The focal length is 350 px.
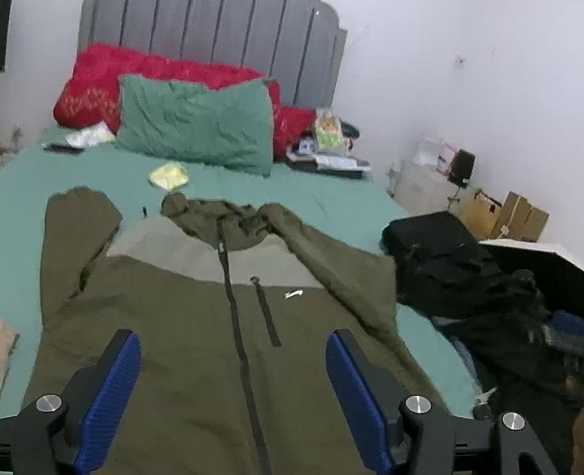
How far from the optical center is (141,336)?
0.45 meters

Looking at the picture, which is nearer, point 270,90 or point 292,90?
point 270,90

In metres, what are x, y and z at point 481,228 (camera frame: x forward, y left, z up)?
(1.907, -1.157, 0.055)

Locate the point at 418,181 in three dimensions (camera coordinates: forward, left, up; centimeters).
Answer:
(220.4, -84.5, 36.4)

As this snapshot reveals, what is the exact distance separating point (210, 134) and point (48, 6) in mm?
1256

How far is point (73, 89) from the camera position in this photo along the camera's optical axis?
115.1 centimetres

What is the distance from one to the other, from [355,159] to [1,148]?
1938 millimetres

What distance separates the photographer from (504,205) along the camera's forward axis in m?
1.75

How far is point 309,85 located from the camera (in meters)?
1.84

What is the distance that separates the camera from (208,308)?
552 millimetres

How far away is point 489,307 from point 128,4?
190.8cm

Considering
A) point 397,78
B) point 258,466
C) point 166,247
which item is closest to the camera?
point 258,466

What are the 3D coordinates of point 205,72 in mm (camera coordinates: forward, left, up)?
(1418, 362, 744)

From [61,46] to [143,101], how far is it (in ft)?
2.60

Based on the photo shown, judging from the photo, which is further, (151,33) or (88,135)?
(151,33)

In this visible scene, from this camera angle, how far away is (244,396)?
1.378 feet

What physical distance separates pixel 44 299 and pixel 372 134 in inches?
83.38

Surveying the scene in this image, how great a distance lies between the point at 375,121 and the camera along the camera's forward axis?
2143 millimetres

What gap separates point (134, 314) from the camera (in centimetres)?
47.3

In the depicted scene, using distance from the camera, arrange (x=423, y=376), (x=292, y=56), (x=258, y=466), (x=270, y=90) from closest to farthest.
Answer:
(x=258, y=466), (x=423, y=376), (x=270, y=90), (x=292, y=56)

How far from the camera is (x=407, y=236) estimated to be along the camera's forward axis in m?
0.87

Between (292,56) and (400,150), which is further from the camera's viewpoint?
(400,150)

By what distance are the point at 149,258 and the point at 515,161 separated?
2.19 metres
